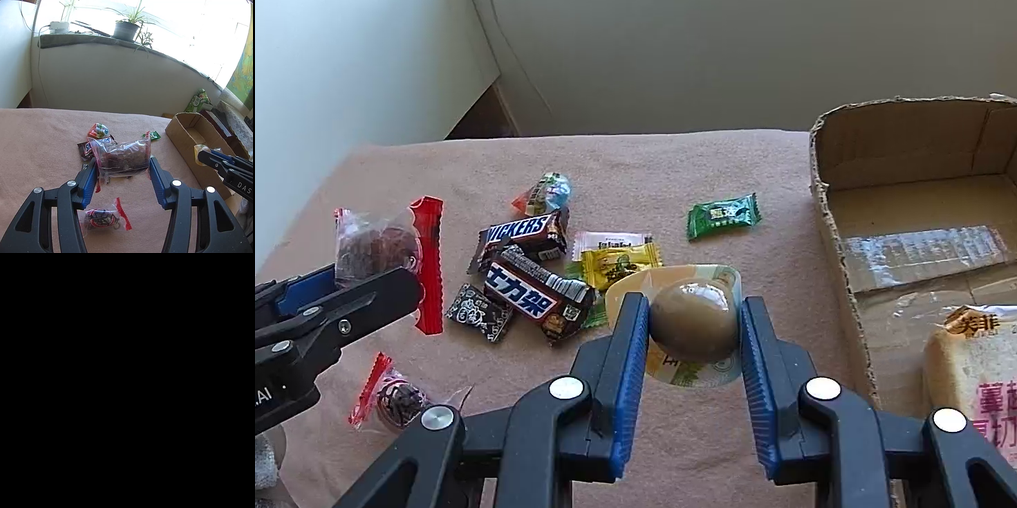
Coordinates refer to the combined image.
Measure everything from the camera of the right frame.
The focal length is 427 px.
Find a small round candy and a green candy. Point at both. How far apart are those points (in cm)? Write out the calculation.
Small round candy: pixel (545, 192), depth: about 28.7 cm
Green candy: pixel (722, 217), depth: about 26.1 cm
Offset across the image: about 12.2 cm
Depth offset = 28.7 - 26.1 = 2.6 cm
Straight-line distance = sqrt(offset across the image^2 + depth offset^2) = sqrt(12.2^2 + 2.6^2) = 12.5 cm
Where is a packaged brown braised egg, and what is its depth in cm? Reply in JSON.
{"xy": [693, 320], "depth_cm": 10.9}
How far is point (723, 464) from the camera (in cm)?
16.4
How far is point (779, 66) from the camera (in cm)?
68.4
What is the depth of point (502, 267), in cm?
23.5
